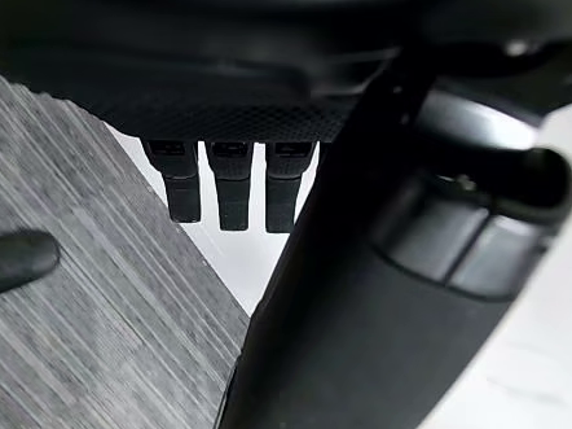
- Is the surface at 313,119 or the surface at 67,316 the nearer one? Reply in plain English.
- the surface at 313,119
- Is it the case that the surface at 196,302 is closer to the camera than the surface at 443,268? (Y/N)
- N
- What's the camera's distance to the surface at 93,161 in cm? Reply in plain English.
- Depth: 53 centimeters.
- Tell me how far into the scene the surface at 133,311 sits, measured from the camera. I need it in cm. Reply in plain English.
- 53 centimeters from the camera.
